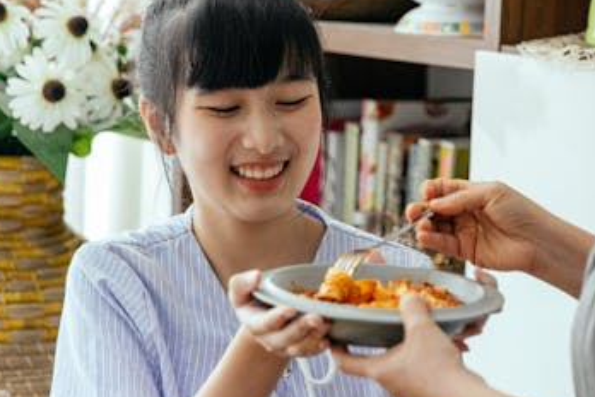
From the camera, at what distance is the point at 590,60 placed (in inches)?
76.5

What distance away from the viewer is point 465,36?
87.5 inches

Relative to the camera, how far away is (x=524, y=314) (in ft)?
6.86

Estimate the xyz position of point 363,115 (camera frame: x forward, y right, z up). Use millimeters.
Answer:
(2599, 113, 142)

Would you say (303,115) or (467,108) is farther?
(467,108)

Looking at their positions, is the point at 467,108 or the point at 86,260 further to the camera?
the point at 467,108

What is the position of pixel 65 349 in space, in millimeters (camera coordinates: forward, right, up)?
(1600, -242, -159)

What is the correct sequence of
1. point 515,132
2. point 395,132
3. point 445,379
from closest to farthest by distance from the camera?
point 445,379, point 515,132, point 395,132

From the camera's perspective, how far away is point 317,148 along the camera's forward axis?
163 centimetres

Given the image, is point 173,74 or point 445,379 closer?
point 445,379

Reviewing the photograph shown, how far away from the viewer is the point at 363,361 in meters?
1.15

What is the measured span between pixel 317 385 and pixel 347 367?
439 millimetres

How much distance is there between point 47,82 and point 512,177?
25.7 inches

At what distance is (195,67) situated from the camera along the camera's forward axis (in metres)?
1.60

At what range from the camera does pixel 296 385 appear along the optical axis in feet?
5.28

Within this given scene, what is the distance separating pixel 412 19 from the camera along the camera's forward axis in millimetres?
2324

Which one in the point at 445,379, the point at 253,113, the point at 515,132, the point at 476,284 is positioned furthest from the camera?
the point at 515,132

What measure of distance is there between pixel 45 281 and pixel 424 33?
26.5 inches

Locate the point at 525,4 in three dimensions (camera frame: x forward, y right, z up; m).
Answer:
(2.12, 0.32, 0.27)

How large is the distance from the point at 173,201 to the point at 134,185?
2.31 ft

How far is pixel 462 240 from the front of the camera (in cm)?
158

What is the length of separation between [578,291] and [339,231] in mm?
316

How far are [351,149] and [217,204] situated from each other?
3.26ft
